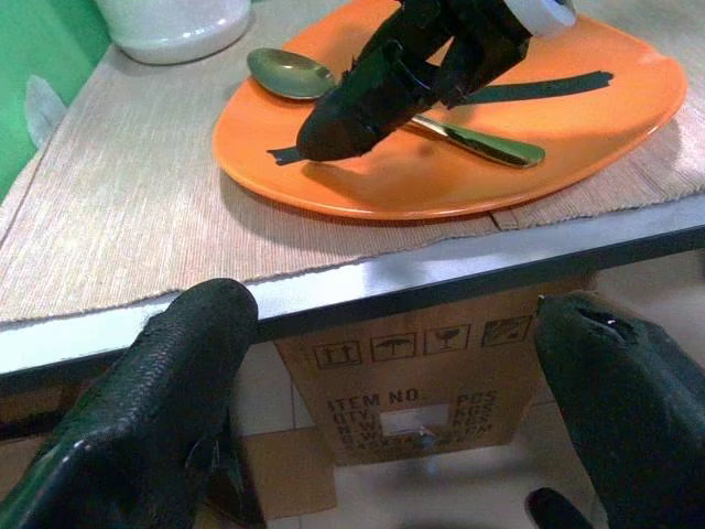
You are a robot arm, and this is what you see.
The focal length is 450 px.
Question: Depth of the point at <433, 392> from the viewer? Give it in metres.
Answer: 0.586 m.

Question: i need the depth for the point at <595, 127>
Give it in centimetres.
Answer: 21.6 cm.

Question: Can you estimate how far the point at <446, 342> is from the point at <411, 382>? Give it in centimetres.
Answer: 10.3 cm.

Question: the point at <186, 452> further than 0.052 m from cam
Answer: Yes.

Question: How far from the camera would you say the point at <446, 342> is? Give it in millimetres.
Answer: 473 mm.

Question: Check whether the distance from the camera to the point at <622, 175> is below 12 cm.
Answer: No.

